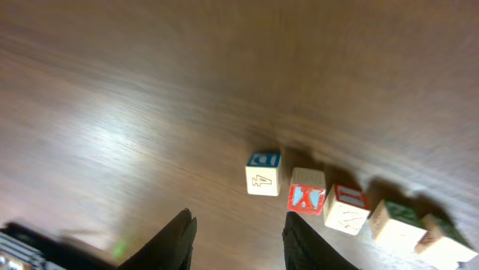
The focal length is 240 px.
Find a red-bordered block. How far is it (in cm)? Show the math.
Location: (307, 196)
Edges: (289, 196), (323, 202)
Apparent size = √((323 - 289)² + (202 - 196)²) = 35 px
Actual size ≈ 3.0 cm
Depth = focal length × actual size / apparent size = 240 × 3.0 / 35 = 20.6 cm
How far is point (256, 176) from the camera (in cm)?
22.3
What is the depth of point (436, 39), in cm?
17.4
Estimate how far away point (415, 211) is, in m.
0.22
